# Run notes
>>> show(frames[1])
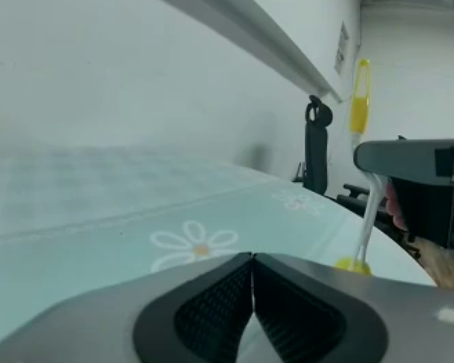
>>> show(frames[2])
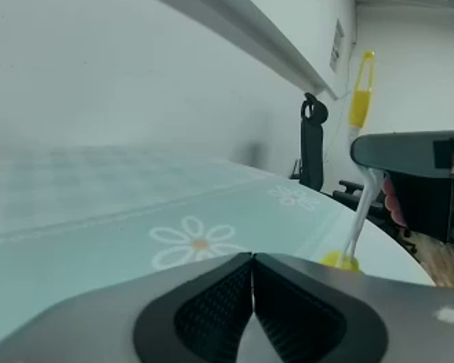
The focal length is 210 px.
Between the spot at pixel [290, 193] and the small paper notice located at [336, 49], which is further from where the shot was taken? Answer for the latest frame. the small paper notice located at [336, 49]
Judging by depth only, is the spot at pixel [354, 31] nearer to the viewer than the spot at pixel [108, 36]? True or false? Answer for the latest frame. false
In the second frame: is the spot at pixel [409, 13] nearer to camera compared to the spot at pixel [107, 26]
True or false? false
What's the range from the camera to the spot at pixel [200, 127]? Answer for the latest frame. approximately 1.072 meters
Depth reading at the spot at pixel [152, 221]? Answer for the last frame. approximately 0.363 meters
